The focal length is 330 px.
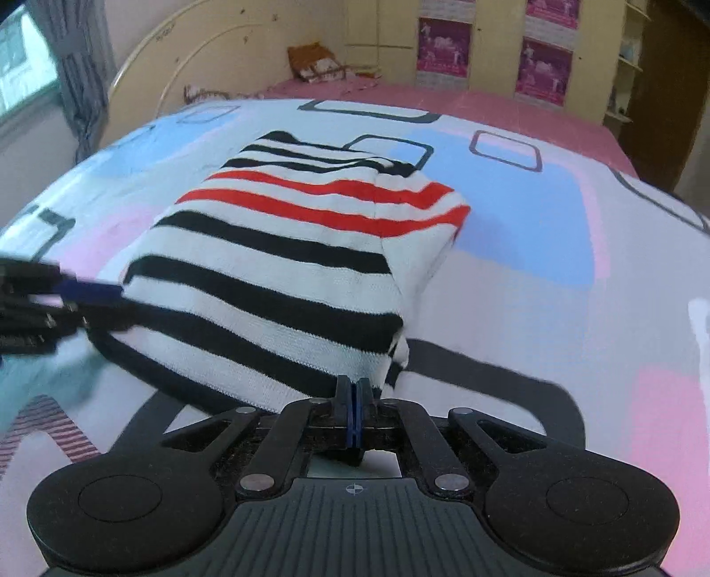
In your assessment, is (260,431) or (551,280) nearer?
(260,431)

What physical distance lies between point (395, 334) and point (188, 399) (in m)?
0.118

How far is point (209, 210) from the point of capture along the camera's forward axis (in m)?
0.211

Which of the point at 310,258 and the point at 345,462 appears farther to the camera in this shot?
the point at 310,258

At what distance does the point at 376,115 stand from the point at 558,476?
0.541m

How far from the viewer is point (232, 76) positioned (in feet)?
3.824

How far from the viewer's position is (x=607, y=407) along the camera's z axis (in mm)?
159

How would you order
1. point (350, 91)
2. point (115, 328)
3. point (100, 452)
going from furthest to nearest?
1. point (350, 91)
2. point (115, 328)
3. point (100, 452)

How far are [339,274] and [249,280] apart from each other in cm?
5.0

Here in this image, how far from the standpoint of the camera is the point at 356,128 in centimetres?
42.6

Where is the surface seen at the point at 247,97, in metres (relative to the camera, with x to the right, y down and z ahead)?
(-0.490, -0.936, 1.211)

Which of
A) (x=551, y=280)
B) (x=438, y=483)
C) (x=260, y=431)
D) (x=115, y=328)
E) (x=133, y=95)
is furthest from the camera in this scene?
(x=133, y=95)

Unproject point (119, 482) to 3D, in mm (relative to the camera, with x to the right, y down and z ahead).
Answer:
(-47, 34, 46)

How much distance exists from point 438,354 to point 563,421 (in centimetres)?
8.9

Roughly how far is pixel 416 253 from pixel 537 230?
163 millimetres

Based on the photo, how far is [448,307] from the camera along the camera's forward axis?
21.1 centimetres

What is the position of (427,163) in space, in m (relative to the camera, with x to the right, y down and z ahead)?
(0.082, -0.166, 0.352)

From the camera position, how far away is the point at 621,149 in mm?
1127

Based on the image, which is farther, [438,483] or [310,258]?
[310,258]

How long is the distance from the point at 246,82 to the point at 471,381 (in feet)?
5.479

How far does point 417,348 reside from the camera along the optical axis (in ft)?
0.633

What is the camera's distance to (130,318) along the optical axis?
0.168 metres

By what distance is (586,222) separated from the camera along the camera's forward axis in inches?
11.29
